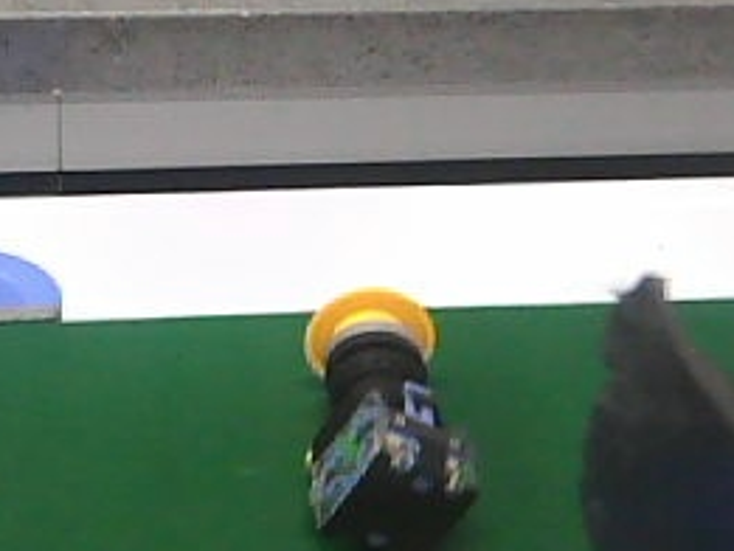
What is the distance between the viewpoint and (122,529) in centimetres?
37.9

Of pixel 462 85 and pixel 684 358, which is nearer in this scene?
pixel 684 358

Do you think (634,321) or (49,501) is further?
(49,501)

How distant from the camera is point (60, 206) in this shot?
2.010ft

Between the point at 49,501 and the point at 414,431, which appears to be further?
the point at 49,501

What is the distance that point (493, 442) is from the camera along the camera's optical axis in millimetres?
421

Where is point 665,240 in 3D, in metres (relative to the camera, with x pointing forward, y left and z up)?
(0.628, -0.129, 0.017)

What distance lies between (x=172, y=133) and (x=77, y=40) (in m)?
0.067

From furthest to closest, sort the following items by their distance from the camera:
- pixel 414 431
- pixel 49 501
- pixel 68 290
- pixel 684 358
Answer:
1. pixel 68 290
2. pixel 49 501
3. pixel 414 431
4. pixel 684 358

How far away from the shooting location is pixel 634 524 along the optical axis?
0.107 meters

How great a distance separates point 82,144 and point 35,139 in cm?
2.2

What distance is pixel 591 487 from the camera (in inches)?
4.48

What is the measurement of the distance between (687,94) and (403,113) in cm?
13.0

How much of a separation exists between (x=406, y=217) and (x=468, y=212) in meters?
0.028

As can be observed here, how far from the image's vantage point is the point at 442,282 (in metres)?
0.590

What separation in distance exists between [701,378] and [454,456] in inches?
10.28

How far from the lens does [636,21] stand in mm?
608

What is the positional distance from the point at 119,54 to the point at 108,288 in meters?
0.100

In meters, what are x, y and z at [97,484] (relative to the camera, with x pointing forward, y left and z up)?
(0.391, 0.076, -0.059)

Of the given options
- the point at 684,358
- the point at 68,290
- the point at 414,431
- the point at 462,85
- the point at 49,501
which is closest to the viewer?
the point at 684,358

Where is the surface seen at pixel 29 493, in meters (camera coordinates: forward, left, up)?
(0.385, 0.094, -0.061)

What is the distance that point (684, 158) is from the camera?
67.2 cm

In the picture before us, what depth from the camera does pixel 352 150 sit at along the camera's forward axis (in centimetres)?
63.6
